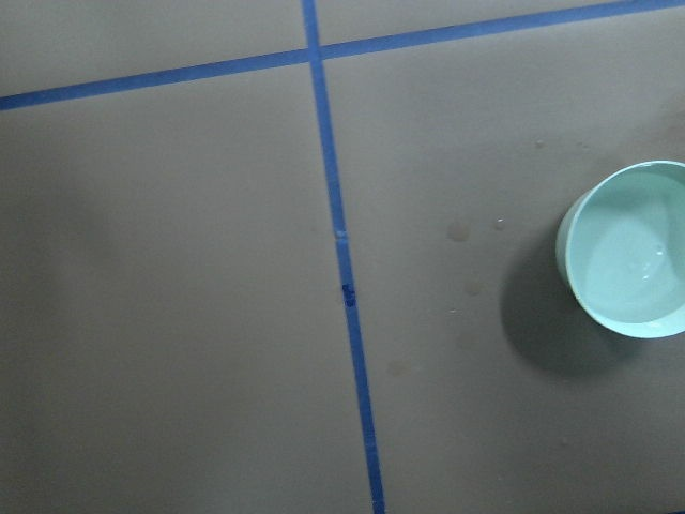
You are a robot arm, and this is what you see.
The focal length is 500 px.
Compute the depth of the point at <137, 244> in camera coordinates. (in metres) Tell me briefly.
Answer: The point at <137, 244> sits 0.373 metres from the camera.
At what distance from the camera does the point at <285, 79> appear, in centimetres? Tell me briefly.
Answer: The point at <285, 79> sits 36.2 centimetres from the camera.
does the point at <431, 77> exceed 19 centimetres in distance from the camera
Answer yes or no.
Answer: Yes
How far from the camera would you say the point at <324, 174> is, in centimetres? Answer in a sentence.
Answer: The camera is separated from the point at <324, 174> by 36.8 centimetres.
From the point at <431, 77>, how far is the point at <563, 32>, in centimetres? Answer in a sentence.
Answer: The segment joining the point at <431, 77> and the point at <563, 32> has a length of 10.0 centimetres.
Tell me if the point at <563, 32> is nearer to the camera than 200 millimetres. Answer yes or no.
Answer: No
